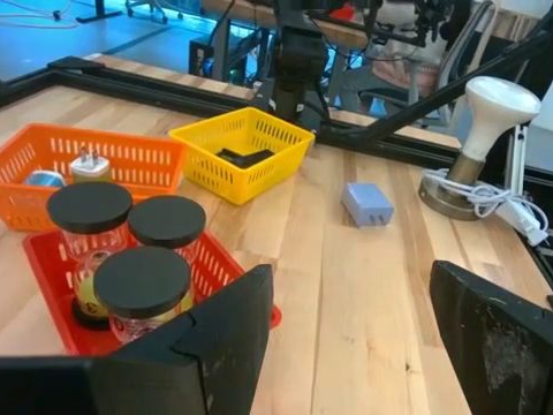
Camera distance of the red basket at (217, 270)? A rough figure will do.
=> Looks like 29 cm.
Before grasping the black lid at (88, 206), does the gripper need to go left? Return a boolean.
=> True
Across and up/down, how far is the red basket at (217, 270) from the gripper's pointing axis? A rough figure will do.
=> Move the gripper 9 cm to the left and 9 cm down.
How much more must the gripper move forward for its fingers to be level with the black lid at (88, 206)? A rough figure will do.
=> 11 cm along the approach axis.
